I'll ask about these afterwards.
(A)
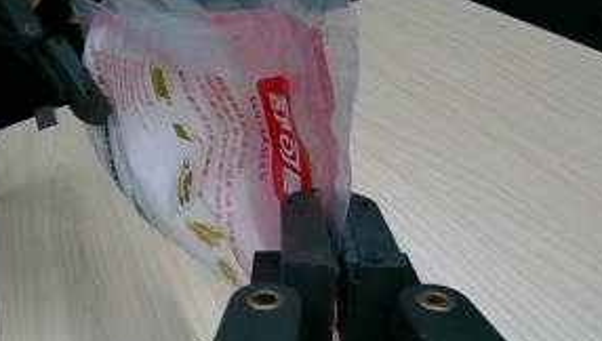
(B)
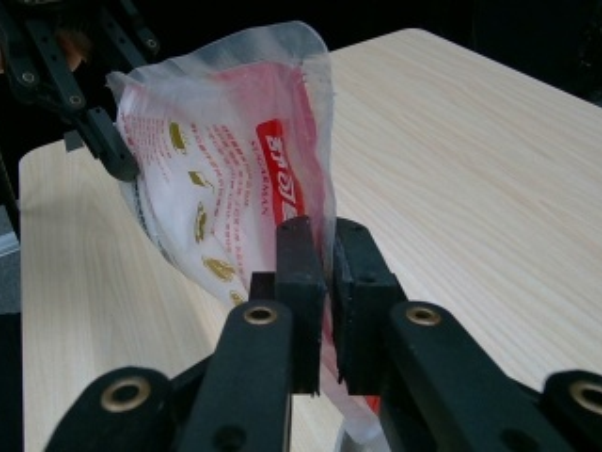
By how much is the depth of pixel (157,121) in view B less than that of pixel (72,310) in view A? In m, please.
0.124 m
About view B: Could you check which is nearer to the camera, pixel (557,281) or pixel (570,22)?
pixel (557,281)
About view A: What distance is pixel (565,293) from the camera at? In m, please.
0.282 m
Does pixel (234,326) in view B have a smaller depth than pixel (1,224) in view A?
yes
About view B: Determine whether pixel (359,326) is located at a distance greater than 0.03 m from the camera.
yes
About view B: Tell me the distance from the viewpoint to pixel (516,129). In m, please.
0.436 m
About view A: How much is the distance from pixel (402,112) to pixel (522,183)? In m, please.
0.130 m
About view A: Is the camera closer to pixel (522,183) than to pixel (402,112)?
yes
